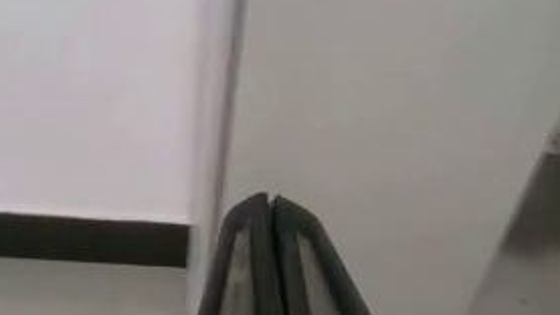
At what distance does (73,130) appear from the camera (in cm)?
78.5

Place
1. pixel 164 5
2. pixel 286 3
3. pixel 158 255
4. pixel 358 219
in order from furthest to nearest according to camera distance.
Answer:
pixel 158 255 > pixel 164 5 > pixel 358 219 > pixel 286 3

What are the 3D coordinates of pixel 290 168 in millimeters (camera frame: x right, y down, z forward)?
(7, 10, 528)

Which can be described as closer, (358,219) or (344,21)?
(344,21)

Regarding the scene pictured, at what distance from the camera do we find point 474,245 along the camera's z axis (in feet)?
1.959

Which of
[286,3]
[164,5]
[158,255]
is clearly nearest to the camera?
[286,3]

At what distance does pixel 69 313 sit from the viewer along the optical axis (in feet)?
2.605

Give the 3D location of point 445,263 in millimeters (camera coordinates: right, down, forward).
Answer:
(149, 97, 605)

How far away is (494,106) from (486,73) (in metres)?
0.029

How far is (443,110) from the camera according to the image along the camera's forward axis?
0.517m

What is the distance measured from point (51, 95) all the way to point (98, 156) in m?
0.093

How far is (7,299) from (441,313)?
52.6 cm

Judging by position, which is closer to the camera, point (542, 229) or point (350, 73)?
point (350, 73)

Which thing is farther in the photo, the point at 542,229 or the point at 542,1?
the point at 542,229

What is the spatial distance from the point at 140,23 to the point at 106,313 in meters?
0.357

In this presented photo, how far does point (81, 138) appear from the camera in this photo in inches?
31.19

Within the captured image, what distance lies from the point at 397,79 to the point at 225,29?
132 mm

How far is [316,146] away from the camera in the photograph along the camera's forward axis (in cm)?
52.0

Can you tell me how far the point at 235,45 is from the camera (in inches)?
18.36

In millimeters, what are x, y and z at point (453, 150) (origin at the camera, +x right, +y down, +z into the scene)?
(135, -4, 538)

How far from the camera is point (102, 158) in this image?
0.807 m

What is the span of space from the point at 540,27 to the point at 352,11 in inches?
5.30

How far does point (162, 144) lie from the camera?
808 millimetres
